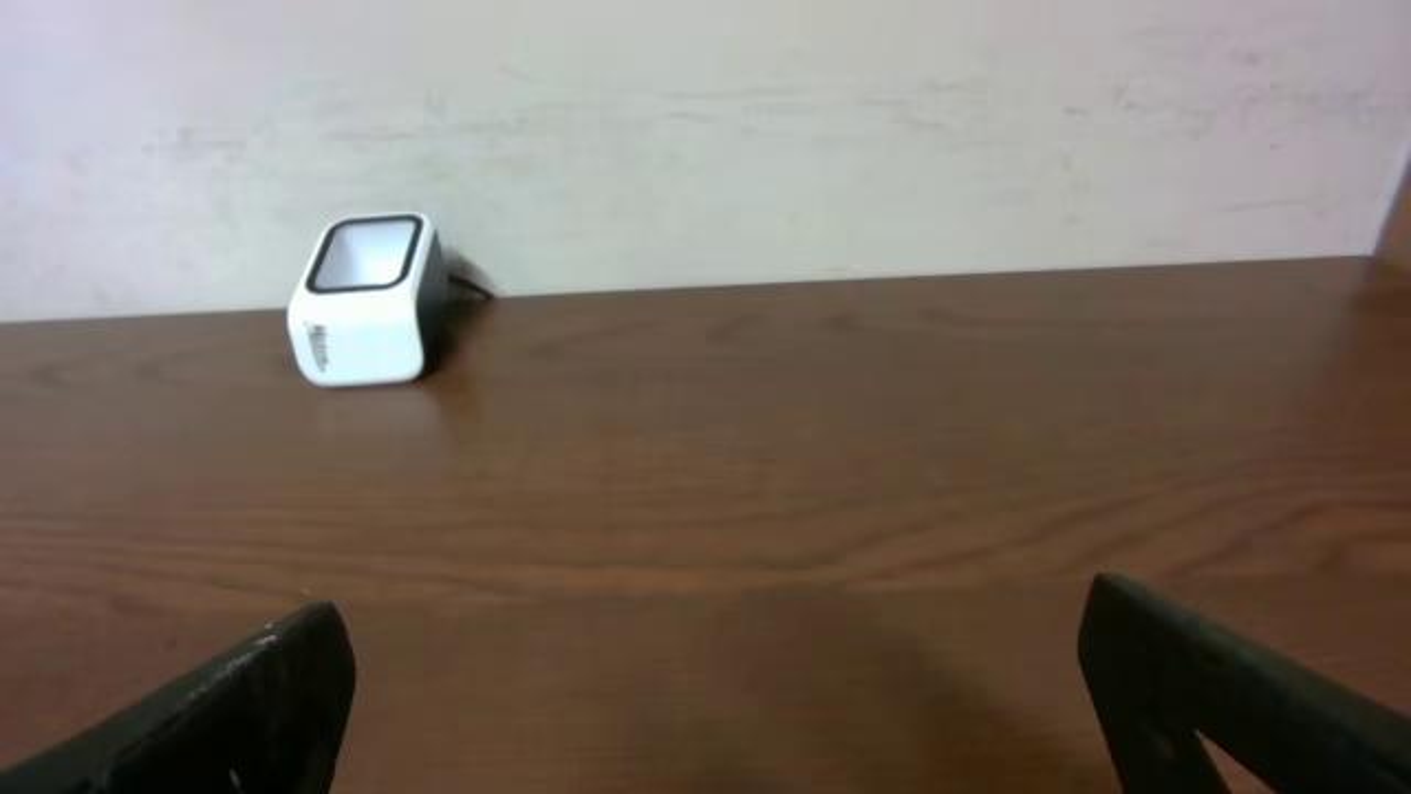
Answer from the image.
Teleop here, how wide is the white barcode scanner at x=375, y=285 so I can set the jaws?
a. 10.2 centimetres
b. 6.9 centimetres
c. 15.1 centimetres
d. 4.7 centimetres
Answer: a
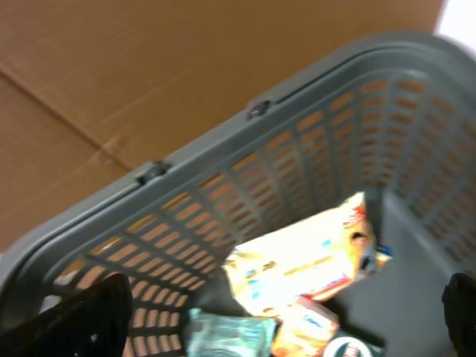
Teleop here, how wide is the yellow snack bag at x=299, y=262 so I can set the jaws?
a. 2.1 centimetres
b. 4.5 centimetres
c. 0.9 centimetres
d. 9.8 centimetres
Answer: d
